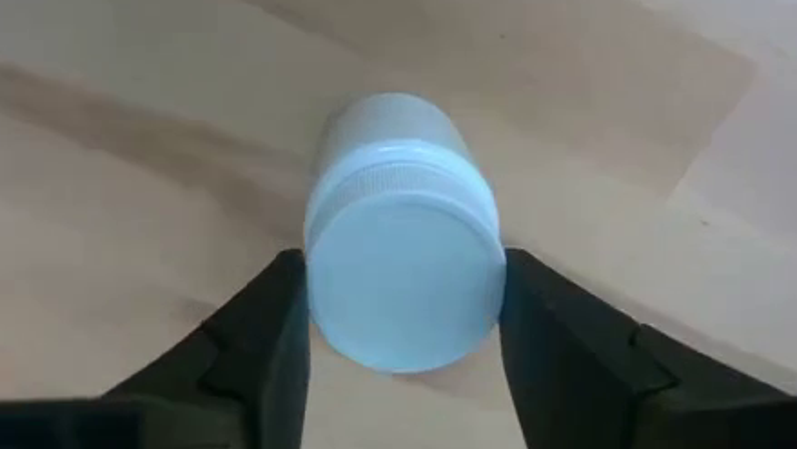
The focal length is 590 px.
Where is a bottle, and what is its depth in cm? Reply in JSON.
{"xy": [400, 253], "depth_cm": 10.0}
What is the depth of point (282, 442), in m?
0.078
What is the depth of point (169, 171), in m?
0.169
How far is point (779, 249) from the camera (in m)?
0.174
